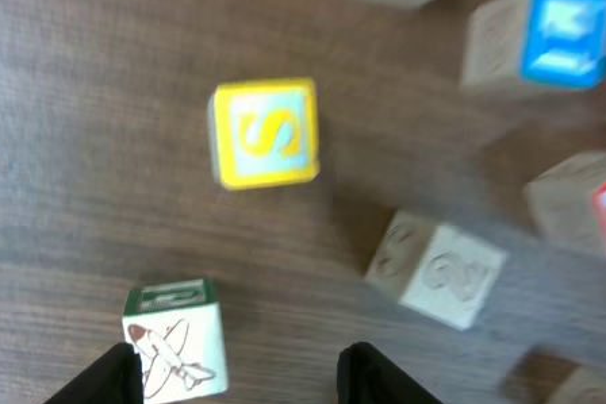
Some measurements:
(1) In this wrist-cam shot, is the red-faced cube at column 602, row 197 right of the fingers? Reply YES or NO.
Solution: YES
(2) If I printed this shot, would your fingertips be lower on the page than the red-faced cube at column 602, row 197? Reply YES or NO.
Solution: YES
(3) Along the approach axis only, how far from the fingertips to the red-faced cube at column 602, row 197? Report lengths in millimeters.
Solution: 67 millimeters
